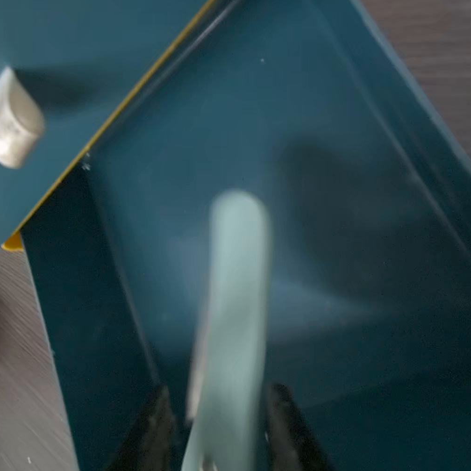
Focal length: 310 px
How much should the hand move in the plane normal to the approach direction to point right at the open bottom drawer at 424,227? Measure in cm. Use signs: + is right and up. (+8, +3)
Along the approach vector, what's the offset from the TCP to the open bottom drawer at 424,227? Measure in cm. 5
